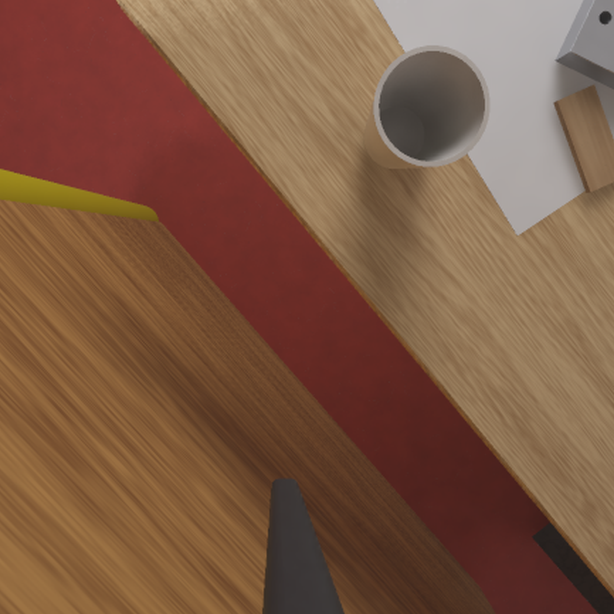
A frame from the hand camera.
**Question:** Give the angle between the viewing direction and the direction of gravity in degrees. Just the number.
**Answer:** 9

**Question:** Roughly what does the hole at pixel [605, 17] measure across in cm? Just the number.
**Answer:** 0.9

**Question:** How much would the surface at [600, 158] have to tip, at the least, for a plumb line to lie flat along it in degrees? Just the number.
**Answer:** 90

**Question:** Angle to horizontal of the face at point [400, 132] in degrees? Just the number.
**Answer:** 0

